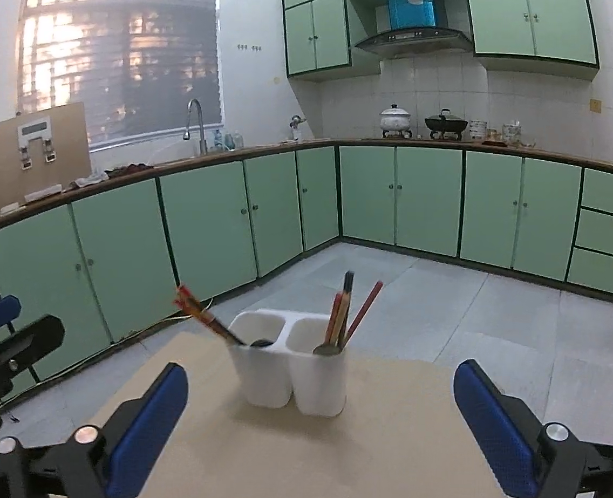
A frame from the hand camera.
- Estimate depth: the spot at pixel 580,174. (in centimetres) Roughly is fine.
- 129cm
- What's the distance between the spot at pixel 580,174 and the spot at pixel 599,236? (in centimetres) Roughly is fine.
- 37cm
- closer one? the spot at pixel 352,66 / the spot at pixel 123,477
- the spot at pixel 123,477
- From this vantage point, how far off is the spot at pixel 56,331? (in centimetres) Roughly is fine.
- 13cm
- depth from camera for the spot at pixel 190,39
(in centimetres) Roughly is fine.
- 182cm
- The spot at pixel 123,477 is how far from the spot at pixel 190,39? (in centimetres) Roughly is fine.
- 243cm
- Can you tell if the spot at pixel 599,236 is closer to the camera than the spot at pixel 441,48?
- yes
